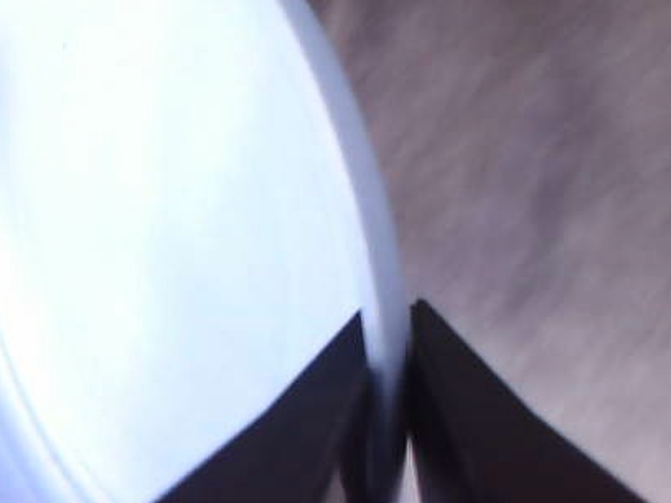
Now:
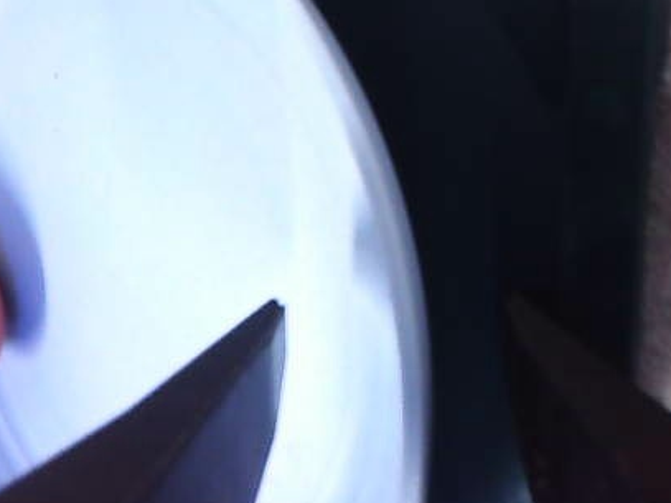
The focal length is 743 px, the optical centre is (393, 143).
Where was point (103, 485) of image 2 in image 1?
on the gripper
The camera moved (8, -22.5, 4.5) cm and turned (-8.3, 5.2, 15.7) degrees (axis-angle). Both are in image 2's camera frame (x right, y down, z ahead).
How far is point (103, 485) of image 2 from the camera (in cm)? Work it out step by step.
Match in image 1: it moves with the camera, so can't triangulate
Depth ≈ 7.1 cm
